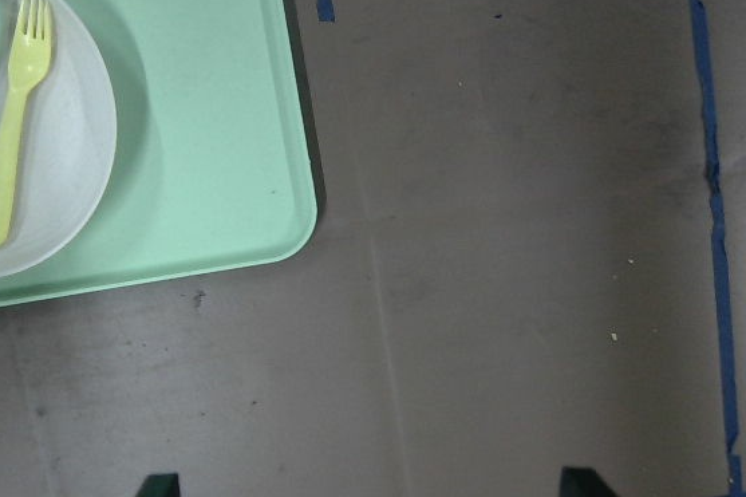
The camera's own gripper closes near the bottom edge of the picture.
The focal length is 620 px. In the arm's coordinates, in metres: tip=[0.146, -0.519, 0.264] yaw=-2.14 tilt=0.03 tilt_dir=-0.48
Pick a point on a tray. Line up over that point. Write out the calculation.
Tray: at (212, 188)
Where the gripper would land: (340, 314)
Gap right in the picture ≈ -0.083 m
Gap up in the picture ≈ 0.088 m
Picture right, in the arm's axes = (cos(yaw), sin(yaw)) = (cos(-2.14), sin(-2.14)) = (-0.539, -0.842)
Picture up, in the arm's axes = (-sin(yaw), cos(yaw)) = (0.842, -0.539)
Move = gap right * picture right + gap up * picture up = -0.083 * (-0.539, -0.842) + 0.088 * (0.842, -0.539) = (0.119, 0.022) m
Target = tip + move = (0.146, -0.519) + (0.119, 0.022) = (0.265, -0.497) m
Distance to move = sqrt(0.119^2 + 0.022^2) = 0.121 m
Lined up before moving (within 0.02 m)? 0.121 >= 0.02, so no
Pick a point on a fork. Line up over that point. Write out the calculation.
Fork: at (30, 56)
Where the gripper would land: (340, 314)
Gap right in the picture ≈ -0.193 m
Gap up in the picture ≈ 0.173 m
Picture right, in the arm's axes = (cos(yaw), sin(yaw)) = (cos(-2.14), sin(-2.14)) = (-0.539, -0.842)
Picture up, in the arm's axes = (-sin(yaw), cos(yaw)) = (0.842, -0.539)
Move = gap right * picture right + gap up * picture up = -0.193 * (-0.539, -0.842) + 0.173 * (0.842, -0.539) = (0.250, 0.069) m
Target = tip + move = (0.146, -0.519) + (0.250, 0.069) = (0.396, -0.450) m
Distance to move = sqrt(0.250^2 + 0.069^2) = 0.259 m
Lined up before moving (within 0.02 m)? 0.259 >= 0.02, so no
